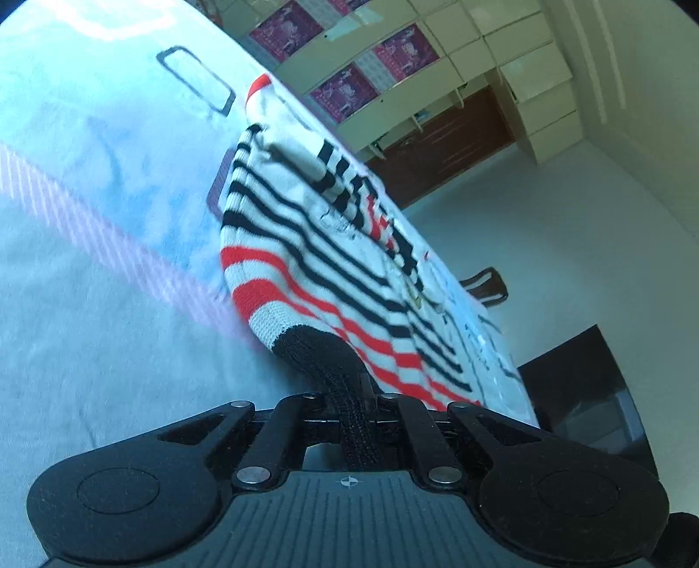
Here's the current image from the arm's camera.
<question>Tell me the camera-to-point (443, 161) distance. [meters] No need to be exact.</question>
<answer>3.4 meters</answer>
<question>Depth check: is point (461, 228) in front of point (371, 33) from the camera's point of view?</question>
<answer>No</answer>
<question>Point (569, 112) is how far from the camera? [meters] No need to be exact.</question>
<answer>2.5 meters</answer>
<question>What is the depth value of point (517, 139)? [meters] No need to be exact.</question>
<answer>3.1 meters</answer>
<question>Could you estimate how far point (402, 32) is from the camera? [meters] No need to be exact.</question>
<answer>1.9 meters</answer>
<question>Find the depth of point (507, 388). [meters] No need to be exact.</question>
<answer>0.9 meters</answer>
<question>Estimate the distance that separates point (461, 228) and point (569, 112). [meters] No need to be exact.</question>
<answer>1.9 meters</answer>
